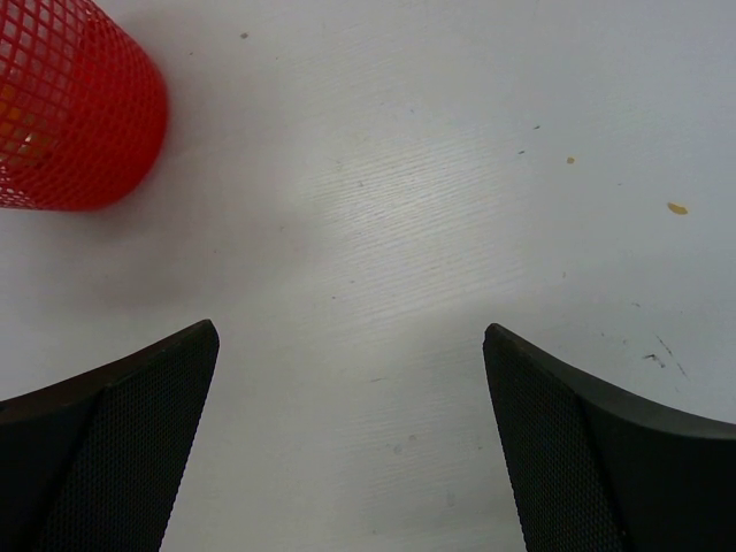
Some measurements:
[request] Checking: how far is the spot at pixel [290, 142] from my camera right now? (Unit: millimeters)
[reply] The depth is 383 millimeters.
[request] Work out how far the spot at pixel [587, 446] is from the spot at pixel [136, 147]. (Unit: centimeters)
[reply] approx 41.0 centimeters
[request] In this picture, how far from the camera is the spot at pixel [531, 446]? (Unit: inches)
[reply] Close to 4.2 inches.
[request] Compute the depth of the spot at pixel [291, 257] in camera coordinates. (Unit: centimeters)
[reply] Its depth is about 37.8 centimeters.
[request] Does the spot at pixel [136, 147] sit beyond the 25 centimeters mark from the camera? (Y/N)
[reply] Y
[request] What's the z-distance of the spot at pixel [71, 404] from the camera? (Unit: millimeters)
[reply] I'd say 81 millimeters.
